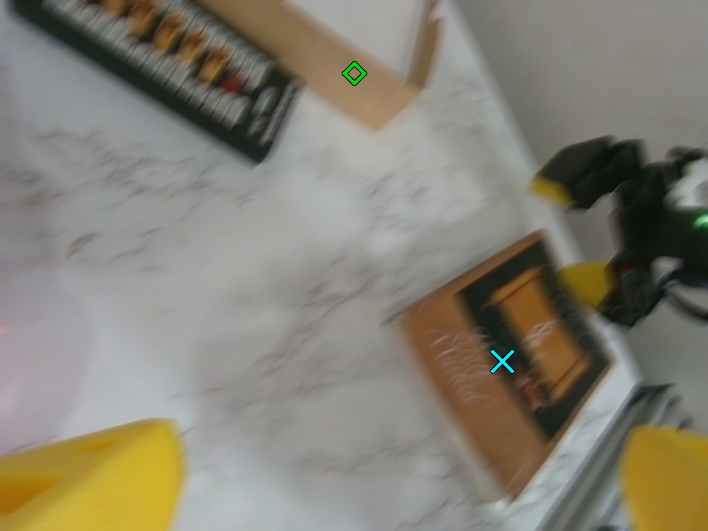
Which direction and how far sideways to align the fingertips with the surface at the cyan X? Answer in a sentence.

My estimate is 75 mm right.

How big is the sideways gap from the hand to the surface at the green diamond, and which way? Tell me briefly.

Close to 35 mm left.

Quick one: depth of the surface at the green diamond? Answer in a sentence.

The depth is 335 mm.

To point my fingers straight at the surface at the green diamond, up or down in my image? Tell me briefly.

Up, as the camera sees it.

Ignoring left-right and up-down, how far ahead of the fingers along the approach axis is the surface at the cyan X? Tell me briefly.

Around 241 mm to go.

